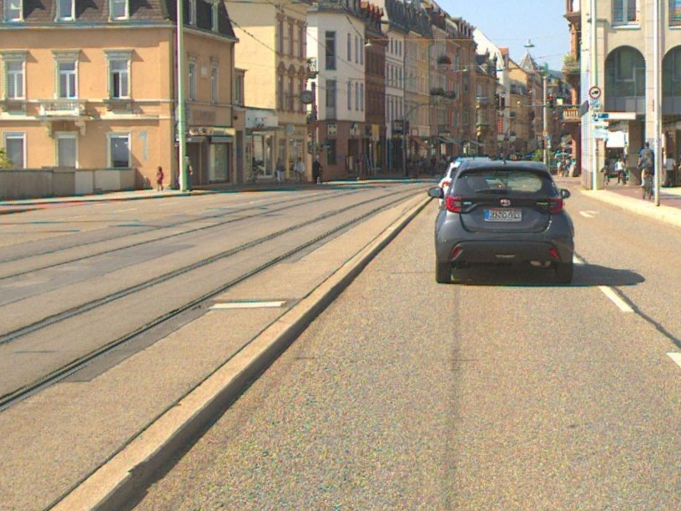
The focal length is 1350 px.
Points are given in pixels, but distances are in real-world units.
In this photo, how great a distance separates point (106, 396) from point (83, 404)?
35cm

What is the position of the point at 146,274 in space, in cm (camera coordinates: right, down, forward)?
(-246, 22, 1774)

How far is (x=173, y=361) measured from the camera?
9.82 meters

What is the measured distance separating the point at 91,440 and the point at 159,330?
4.59 metres

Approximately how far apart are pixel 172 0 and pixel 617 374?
64251mm

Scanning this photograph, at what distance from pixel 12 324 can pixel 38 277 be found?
549 cm

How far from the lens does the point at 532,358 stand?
1049 cm

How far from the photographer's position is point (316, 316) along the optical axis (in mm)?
13203

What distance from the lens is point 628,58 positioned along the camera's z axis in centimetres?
6589

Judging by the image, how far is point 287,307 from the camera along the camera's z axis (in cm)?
1331

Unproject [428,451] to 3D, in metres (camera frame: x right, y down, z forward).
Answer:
(0.47, 0.98, 7.18)

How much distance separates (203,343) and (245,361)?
1.10 m

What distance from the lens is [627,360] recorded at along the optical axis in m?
10.3

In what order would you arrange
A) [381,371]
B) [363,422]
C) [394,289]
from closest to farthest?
[363,422]
[381,371]
[394,289]

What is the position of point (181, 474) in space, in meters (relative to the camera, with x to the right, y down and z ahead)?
(-0.75, 0.99, 6.65)

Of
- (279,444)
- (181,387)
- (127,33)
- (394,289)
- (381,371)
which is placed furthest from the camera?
(127,33)

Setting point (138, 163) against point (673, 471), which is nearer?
point (673, 471)

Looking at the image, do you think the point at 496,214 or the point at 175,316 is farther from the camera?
the point at 496,214

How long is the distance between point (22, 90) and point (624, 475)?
68307 mm

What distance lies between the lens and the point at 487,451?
7298 millimetres

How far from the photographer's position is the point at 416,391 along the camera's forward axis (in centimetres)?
897

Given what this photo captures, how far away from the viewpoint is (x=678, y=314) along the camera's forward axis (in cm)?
1322

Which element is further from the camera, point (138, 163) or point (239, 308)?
point (138, 163)
